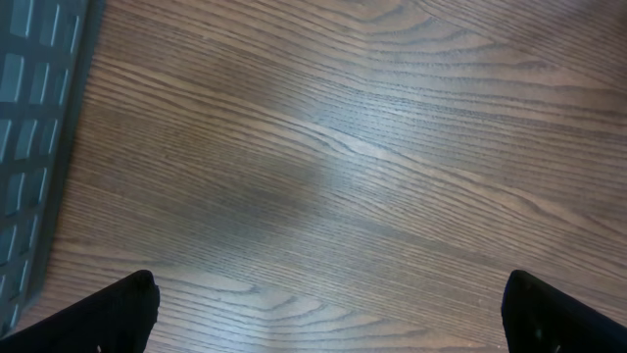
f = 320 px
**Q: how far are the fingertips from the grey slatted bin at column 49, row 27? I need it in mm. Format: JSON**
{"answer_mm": 222}

